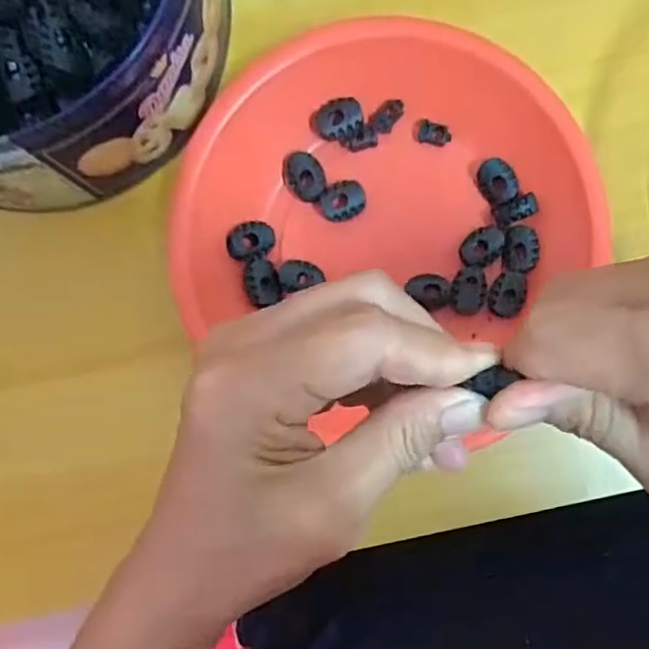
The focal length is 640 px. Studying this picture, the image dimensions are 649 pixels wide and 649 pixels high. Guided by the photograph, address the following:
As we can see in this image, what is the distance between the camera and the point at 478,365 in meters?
0.19

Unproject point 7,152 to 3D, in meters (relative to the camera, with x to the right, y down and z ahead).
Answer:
(-0.121, -0.064, 0.283)

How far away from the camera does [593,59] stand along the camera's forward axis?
0.33 m

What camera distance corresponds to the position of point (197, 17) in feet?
0.97

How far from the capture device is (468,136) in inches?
12.66

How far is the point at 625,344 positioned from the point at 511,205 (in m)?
0.16

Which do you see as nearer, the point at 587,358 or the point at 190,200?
the point at 587,358

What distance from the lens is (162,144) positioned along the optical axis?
0.33 m

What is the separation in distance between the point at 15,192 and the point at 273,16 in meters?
0.15

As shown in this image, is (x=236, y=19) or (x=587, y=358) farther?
(x=236, y=19)

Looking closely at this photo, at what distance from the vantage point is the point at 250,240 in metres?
0.32

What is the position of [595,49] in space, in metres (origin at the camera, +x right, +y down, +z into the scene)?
(0.134, -0.133, 0.327)

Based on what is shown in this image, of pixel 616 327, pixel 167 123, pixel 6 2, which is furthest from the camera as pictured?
pixel 167 123

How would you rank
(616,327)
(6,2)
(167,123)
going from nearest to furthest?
(616,327), (6,2), (167,123)

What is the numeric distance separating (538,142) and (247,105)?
135 millimetres

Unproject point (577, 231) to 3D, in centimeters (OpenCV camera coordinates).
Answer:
(11.9, -4.3, 30.0)

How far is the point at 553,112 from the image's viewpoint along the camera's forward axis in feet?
0.99

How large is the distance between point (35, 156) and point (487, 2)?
221mm

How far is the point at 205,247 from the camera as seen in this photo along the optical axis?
31.6cm

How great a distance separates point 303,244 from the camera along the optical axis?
32.7cm

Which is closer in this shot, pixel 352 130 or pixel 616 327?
pixel 616 327

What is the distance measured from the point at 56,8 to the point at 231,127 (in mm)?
76

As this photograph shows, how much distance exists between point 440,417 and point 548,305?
4.6cm
